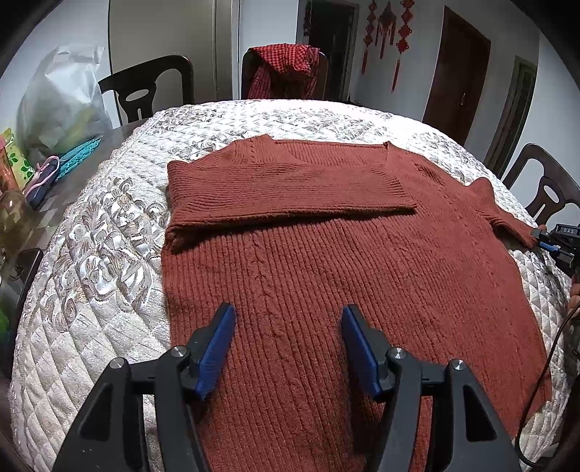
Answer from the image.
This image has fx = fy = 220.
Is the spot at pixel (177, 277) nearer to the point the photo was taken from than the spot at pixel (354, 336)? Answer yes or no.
no

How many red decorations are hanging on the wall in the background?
There are three red decorations hanging on the wall.

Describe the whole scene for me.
A reddish-brown knit garment is spread out on a table or bed-like surface covered with white quilted fabric, with part of it folded over. Black gripper fingers reach in from the bottom, and another gripper holds a sleeve at the right. Dark chairs, doorways and hanging red decorations are in the background.

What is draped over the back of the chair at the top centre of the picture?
It is a red and black checked cloth or garment.

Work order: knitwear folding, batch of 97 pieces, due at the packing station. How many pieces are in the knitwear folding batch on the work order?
The batch has 97 pieces.

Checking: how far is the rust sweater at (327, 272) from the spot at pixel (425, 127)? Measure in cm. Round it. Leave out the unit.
63

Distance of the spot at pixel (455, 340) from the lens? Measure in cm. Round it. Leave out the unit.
11

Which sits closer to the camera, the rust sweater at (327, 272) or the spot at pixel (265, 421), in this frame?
spot at pixel (265, 421)

